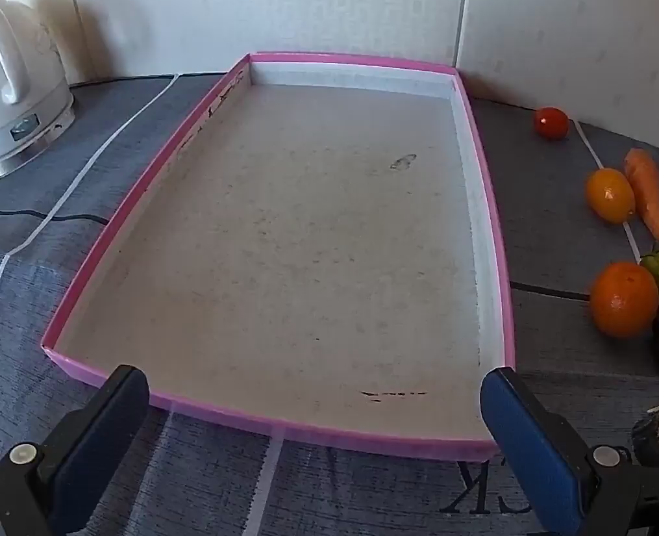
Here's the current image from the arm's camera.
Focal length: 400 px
I want to know how far the surface at (156, 170) is from the camera. Measure in cm. Round it. Don't use digits.
Answer:
twenty-one centimetres
What's the depth of the surface at (545, 273) in this frame, in cm? Round it. Don't use digits.
Answer:
twenty centimetres
How far from the camera would you say the surface at (287, 68) is, in cm? Round it. Don't use digits.
Answer:
thirty-two centimetres
Distance of the surface at (339, 89) from the lens, in cm? Round it. Don't use digits.
Answer:
thirty-two centimetres
Which object lies further away from the lens, the surface at (143, 229) or the surface at (439, 492)?
Answer:
the surface at (143, 229)
how about the surface at (157, 368), is it farther than 20 centimetres from the camera
Return a boolean.
Answer:
false
how far away is the surface at (439, 492) from the surface at (545, 273)
Measure in cm. Round it. Don't use digits.
Answer:
thirteen centimetres
